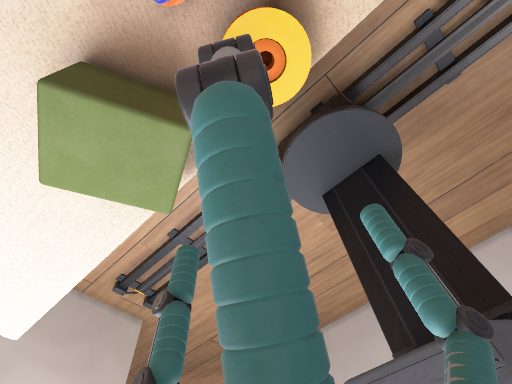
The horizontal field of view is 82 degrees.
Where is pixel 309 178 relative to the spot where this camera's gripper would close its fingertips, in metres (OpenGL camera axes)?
(0.192, 0.048, -0.910)

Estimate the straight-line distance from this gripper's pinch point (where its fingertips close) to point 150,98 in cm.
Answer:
26.9

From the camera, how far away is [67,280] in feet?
2.070

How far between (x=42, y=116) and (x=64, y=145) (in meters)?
0.037

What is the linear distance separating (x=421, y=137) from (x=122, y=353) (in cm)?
194.0

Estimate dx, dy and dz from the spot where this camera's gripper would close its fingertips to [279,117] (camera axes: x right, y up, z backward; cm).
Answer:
(9.0, 30.4, -103.1)

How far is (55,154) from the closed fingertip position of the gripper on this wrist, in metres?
0.308

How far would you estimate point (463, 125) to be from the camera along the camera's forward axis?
1.283m

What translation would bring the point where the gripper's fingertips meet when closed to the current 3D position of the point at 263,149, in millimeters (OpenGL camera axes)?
(-5, 5, 126)

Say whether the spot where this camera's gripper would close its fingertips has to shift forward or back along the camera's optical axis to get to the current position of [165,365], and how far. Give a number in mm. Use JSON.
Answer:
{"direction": "back", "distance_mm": 43}

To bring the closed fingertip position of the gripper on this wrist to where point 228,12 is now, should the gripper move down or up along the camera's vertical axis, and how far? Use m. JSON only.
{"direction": "up", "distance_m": 0.229}

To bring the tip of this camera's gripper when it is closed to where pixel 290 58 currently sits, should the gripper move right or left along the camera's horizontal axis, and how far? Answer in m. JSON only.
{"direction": "right", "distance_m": 0.038}

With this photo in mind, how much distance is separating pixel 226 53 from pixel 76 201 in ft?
1.788

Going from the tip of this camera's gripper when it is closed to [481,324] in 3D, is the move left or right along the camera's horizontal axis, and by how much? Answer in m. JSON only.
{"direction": "right", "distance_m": 0.085}

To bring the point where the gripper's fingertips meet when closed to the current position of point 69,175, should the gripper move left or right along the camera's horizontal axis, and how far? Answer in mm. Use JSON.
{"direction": "left", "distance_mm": 241}

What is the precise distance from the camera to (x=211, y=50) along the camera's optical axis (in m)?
0.093

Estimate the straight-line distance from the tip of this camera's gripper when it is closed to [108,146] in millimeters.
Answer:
259

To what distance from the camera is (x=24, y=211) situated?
526 millimetres

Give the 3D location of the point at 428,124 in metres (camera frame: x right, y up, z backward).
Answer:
(0.746, 0.292, -1.269)

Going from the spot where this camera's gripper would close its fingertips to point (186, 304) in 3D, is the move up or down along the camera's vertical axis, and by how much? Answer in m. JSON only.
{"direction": "down", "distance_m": 0.067}
